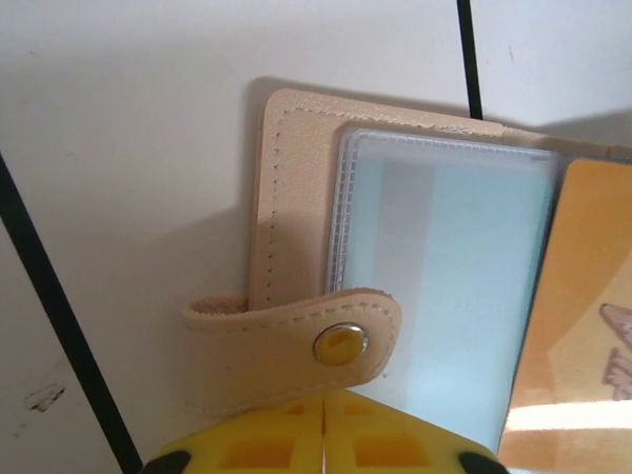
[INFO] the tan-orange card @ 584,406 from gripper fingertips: 2.9 in
